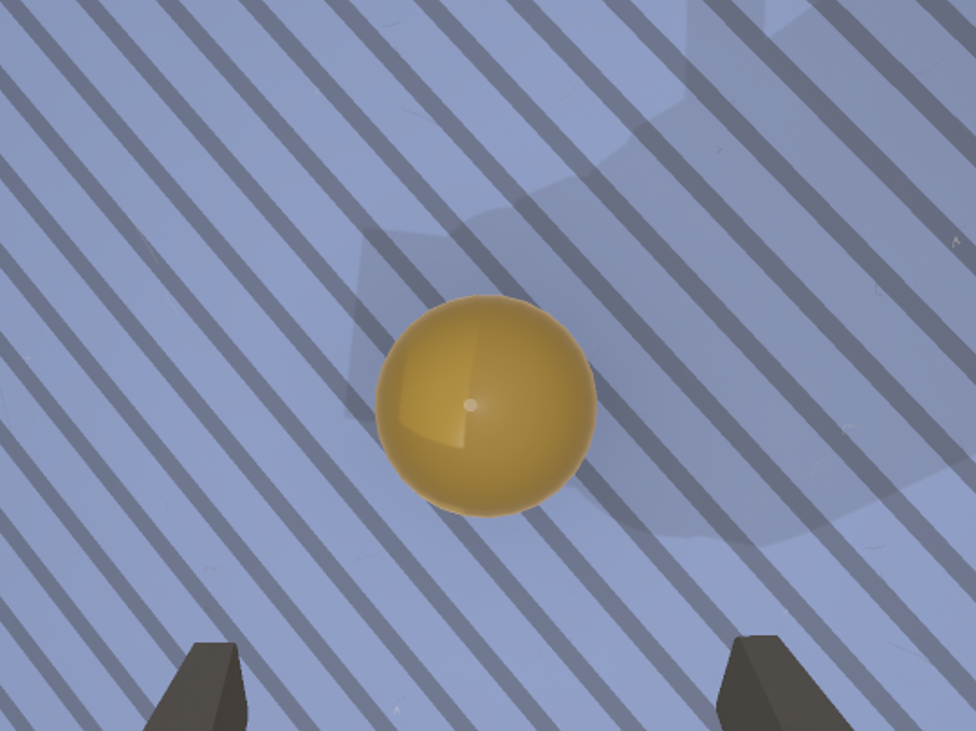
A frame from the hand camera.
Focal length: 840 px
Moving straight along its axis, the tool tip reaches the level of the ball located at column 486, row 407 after 36 mm.
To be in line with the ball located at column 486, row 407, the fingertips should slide 2 mm to the right.
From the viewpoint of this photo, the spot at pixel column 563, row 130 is 182 mm away.
